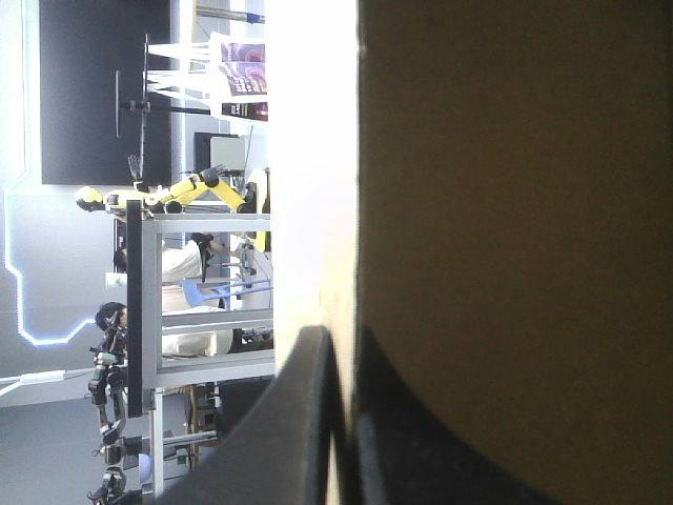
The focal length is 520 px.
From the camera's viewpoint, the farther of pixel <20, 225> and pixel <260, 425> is pixel <20, 225>.
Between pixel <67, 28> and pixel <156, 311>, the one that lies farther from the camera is pixel <67, 28>.
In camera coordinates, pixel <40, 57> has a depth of 14.2 ft.
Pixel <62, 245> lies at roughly 15.0 ft from the camera.
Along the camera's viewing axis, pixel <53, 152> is 14.5 ft out.
